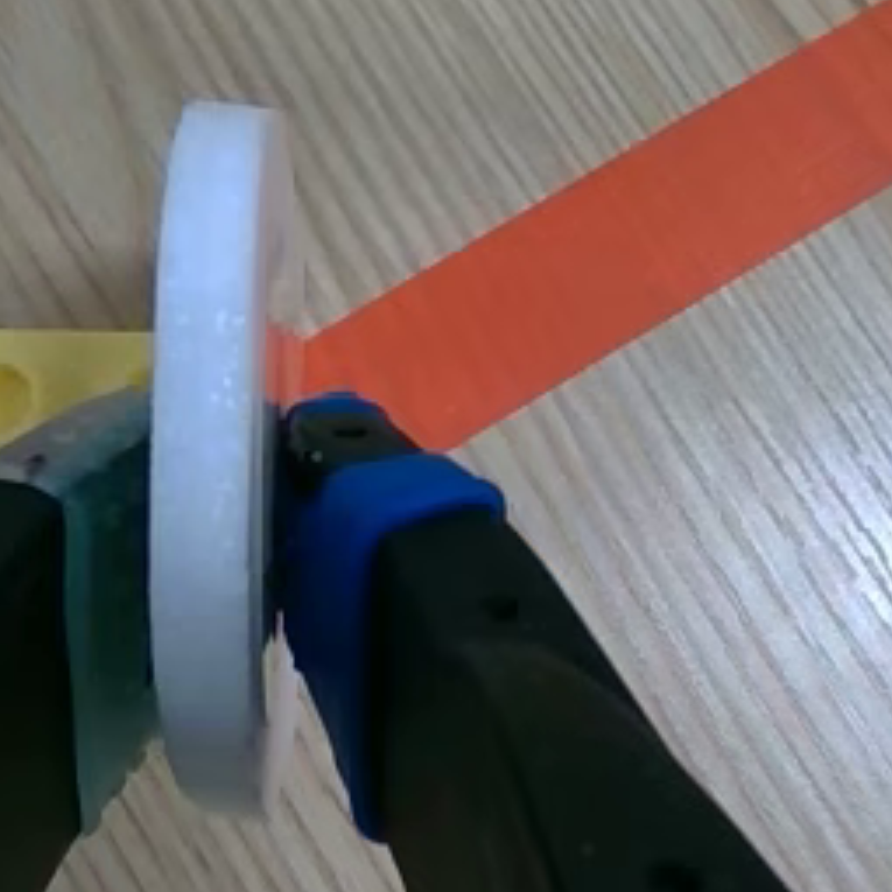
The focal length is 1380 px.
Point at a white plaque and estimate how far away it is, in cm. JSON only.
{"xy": [218, 281], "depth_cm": 9.6}
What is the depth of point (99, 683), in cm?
10.9
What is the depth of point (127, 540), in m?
0.110
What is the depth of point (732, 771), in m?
0.156
